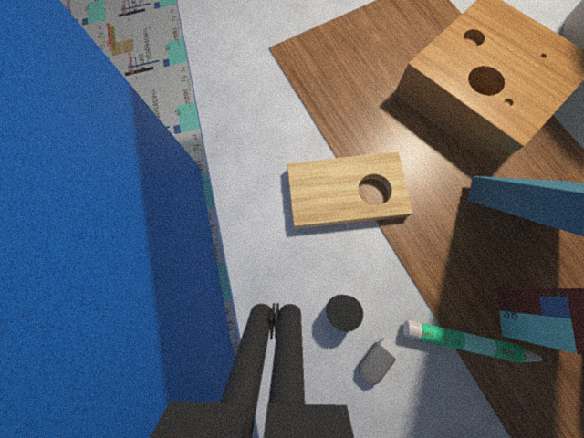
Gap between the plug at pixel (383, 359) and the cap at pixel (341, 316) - 2.5 centimetres
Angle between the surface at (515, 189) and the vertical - 0 degrees
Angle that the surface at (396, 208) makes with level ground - 0 degrees
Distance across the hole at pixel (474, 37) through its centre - 2.2 centimetres
